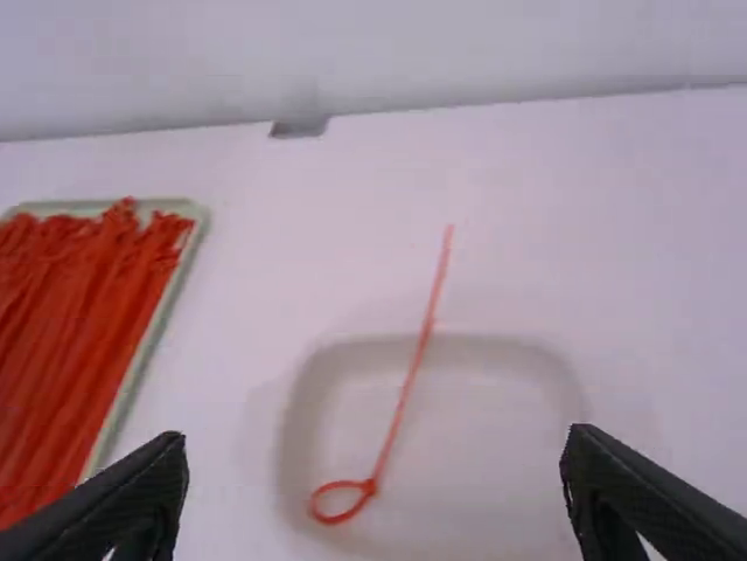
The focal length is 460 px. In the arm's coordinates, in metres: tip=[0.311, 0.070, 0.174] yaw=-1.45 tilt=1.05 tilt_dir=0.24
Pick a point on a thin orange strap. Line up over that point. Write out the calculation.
Thin orange strap: at (369, 485)
Spot straight below the gripper: (451, 541)
Error right in the picture ~ -0.049 m
Error up in the picture ~ 0.032 m
Picture right, in the arm's axes = (cos(yaw), sin(yaw)) = (cos(-1.45), sin(-1.45)) = (0.121, -0.993)
Picture up, in the arm's axes = (-sin(yaw), cos(yaw)) = (0.993, 0.121)
Move = error right * picture right + error up * picture up = -0.049 * (0.121, -0.993) + 0.032 * (0.993, 0.121) = (0.026, 0.053) m
Goal = tip + move = (0.311, 0.070) + (0.026, 0.053) = (0.337, 0.123) m
Distance to move = sqrt(0.026**2 + 0.053**2) = 0.059 m
Lined up before the move (within 0.02 m)? 0.059 >= 0.02, so no
